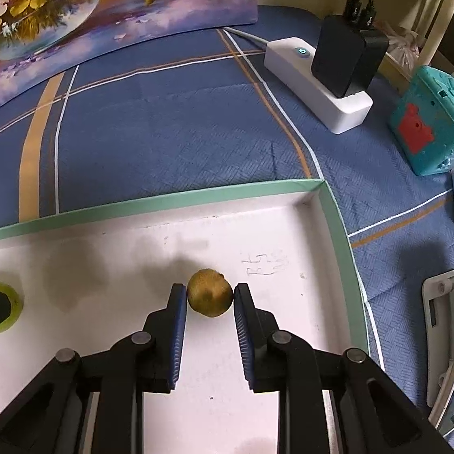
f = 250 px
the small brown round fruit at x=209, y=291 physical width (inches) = 0.9
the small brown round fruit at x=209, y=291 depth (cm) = 11.1
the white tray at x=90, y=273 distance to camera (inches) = 6.0
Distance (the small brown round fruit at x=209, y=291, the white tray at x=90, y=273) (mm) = 89
